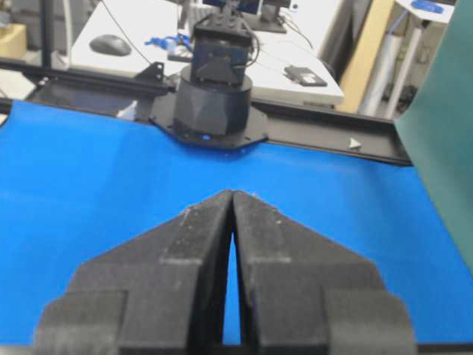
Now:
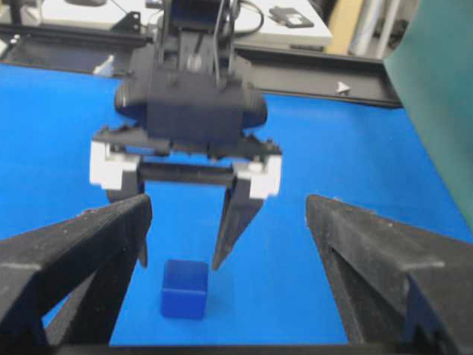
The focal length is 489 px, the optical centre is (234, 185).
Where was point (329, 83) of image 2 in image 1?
[341, 139]
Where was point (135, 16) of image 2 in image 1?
[159, 66]
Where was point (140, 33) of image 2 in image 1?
[162, 82]
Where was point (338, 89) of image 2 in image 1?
[350, 144]
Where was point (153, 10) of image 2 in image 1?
[174, 62]
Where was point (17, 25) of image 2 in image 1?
[47, 68]
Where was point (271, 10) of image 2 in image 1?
[286, 69]
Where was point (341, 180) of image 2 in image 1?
[351, 231]
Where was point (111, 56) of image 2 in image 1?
[135, 102]
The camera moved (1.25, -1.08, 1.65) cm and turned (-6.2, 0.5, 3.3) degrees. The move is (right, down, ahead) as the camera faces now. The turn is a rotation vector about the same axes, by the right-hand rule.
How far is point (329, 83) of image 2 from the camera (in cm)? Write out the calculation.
Match in image 1: (341, 139)
Lens distortion: small
With the camera's turn undone = (341, 139) rotated by (6.2, -0.5, -3.3) degrees = (334, 79)
Parallax in x = 334 − 329 = 5 px, too small to triangulate
Depth by eye ≈ 84.5 cm
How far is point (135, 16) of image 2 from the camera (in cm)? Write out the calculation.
Match in image 1: (159, 66)
Lens distortion: small
With the camera's turn undone = (159, 66) rotated by (6.2, -0.5, -3.3) degrees = (144, 13)
Parallax in x = 144 − 135 = 9 px, too small to triangulate
Depth by eye ≈ 89.0 cm
